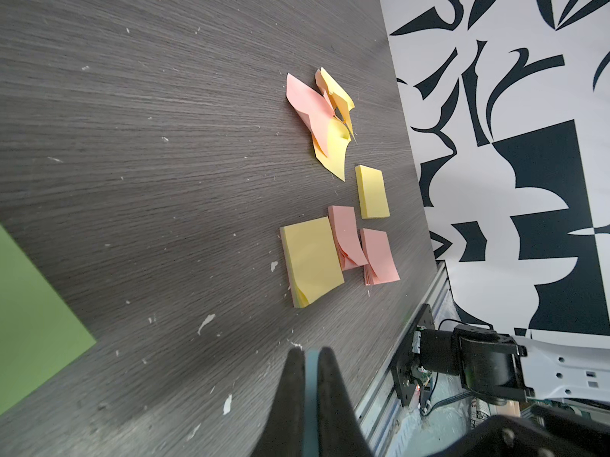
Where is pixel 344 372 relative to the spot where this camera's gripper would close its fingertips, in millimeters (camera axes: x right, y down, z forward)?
(46, 109, 207)

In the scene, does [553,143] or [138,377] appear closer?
[138,377]

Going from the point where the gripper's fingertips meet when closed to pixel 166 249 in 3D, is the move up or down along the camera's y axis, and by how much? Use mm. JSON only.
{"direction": "up", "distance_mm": 34}

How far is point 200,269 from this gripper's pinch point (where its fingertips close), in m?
0.12

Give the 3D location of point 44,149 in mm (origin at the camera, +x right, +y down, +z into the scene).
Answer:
(-135, -39, 132)

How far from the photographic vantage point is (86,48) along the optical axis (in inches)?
5.90

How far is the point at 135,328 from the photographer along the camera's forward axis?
15.4 centimetres

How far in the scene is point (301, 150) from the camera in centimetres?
29.4

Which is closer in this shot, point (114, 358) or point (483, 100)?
point (114, 358)

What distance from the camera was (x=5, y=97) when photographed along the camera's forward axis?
12.3 cm

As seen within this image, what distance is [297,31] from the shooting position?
0.32 m

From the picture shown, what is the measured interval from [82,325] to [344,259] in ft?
0.80

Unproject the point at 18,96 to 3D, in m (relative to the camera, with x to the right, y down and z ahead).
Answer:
(-0.144, -0.062, 0.127)

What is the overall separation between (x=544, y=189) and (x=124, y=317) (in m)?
0.76

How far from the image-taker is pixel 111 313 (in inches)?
5.73

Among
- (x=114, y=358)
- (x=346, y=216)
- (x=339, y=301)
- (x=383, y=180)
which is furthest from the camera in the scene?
(x=383, y=180)

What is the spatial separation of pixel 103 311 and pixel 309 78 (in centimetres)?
31.4

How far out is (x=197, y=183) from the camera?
194 millimetres

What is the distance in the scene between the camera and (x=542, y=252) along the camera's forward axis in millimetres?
577

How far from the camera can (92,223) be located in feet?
0.47

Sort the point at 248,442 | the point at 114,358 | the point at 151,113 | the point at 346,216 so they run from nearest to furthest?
the point at 114,358 < the point at 151,113 < the point at 248,442 < the point at 346,216

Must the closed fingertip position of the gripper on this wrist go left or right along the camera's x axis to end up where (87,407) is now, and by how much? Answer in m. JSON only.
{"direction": "left", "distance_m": 0.112}

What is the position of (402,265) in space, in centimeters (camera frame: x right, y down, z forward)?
(18.3, 6.4, 48.0)

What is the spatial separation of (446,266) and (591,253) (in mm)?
276

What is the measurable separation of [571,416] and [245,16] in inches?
14.53

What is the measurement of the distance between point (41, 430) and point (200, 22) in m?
0.27

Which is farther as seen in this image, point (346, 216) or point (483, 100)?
point (483, 100)
